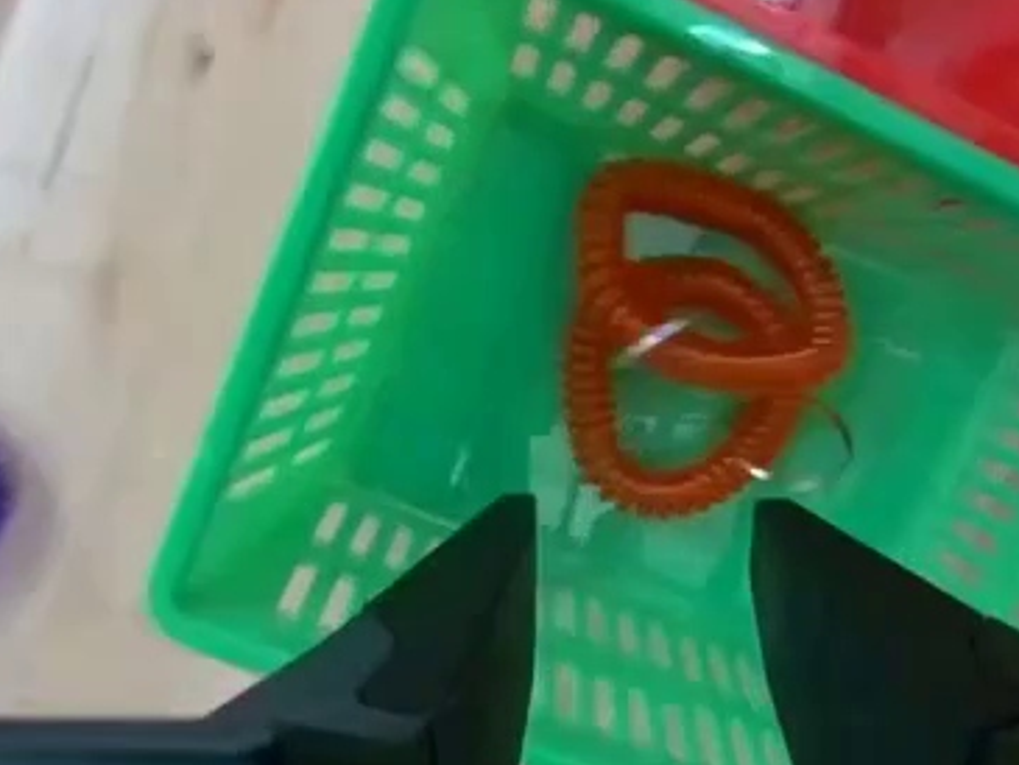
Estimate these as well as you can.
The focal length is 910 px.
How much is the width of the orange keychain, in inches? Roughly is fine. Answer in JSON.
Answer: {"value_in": 2}
